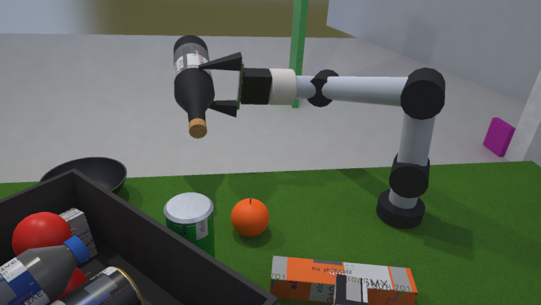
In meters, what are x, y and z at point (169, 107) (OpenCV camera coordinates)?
(-0.752, -0.336, 2.838)

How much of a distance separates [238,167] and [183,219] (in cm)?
168.1

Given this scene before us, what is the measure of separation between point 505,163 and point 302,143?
1.59m

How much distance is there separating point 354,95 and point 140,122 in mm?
2166

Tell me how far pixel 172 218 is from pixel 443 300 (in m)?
0.40

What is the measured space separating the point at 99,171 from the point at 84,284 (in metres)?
0.39

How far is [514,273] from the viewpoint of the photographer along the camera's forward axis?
599 mm

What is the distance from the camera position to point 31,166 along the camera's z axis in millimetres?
2071

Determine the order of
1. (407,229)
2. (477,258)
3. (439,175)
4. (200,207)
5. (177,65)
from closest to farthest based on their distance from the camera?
1. (200,207)
2. (477,258)
3. (407,229)
4. (177,65)
5. (439,175)

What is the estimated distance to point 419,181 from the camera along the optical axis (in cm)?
62.5

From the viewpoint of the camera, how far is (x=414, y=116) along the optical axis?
581 mm

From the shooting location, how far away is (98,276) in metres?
0.40

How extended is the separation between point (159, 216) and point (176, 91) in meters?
0.23

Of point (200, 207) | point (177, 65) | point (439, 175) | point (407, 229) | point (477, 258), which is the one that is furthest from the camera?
point (439, 175)

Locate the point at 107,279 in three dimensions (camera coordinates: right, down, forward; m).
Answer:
(-0.170, 0.133, 0.397)

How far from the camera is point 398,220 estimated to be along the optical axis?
66.6 cm

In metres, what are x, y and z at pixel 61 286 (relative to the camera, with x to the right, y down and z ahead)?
(-0.212, 0.136, 0.385)

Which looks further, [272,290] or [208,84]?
[208,84]

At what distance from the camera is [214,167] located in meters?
2.15

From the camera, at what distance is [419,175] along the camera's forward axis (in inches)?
24.41

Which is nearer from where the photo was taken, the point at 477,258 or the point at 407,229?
the point at 477,258

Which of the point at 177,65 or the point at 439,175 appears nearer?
the point at 177,65

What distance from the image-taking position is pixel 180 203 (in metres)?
0.51
